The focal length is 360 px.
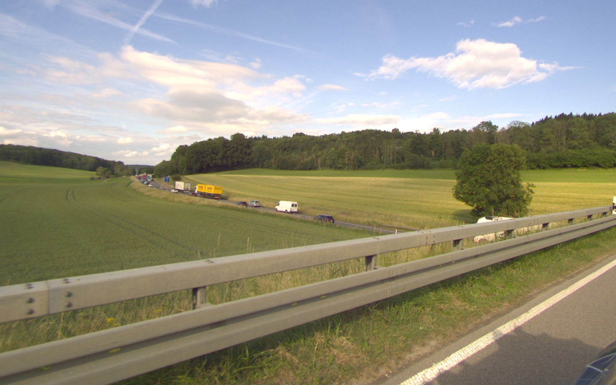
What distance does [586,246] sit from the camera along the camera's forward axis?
852cm

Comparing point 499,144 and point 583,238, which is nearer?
point 583,238

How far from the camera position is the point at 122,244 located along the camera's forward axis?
3562 centimetres

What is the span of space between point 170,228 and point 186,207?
33.3 meters

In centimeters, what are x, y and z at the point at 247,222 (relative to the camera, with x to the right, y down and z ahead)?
(-930, 441, 5601)

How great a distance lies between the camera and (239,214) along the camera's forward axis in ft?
215

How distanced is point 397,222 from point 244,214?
26.9 metres

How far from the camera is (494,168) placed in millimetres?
54082

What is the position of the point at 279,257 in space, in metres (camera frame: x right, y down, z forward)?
(-2.51, 5.42, 31.77)

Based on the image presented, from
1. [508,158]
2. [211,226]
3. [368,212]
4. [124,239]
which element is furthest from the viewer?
[368,212]

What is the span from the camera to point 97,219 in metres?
52.7

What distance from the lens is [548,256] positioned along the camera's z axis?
7386 millimetres

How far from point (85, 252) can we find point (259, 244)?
15.7m

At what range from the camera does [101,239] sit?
3793cm

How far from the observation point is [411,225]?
60690 millimetres

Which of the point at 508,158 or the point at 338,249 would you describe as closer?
the point at 338,249

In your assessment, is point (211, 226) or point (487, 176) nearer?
point (211, 226)

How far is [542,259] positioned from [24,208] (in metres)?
80.1

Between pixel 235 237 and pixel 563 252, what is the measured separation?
3682cm

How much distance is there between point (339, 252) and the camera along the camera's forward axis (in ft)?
114

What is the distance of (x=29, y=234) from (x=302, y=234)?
29.8 m

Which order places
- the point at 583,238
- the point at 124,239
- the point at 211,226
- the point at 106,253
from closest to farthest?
1. the point at 583,238
2. the point at 106,253
3. the point at 124,239
4. the point at 211,226

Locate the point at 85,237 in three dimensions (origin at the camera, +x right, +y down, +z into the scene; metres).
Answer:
(-23.44, 4.61, 38.33)
